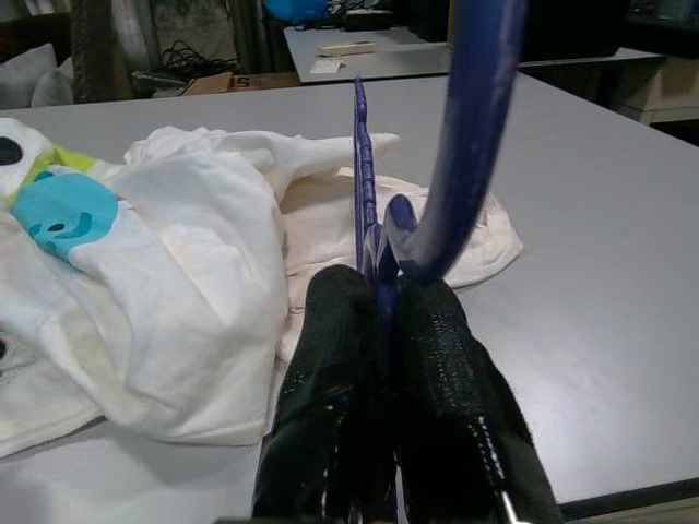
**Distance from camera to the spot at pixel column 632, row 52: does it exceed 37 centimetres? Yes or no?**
Yes

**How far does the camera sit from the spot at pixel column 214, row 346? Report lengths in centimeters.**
19.4 centimetres

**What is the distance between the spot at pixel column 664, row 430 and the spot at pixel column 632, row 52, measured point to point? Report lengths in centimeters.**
92.2 centimetres

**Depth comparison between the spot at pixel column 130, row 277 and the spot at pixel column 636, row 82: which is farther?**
The spot at pixel column 636, row 82

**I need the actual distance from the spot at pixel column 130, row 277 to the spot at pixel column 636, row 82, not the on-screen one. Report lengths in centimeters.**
104.5 centimetres

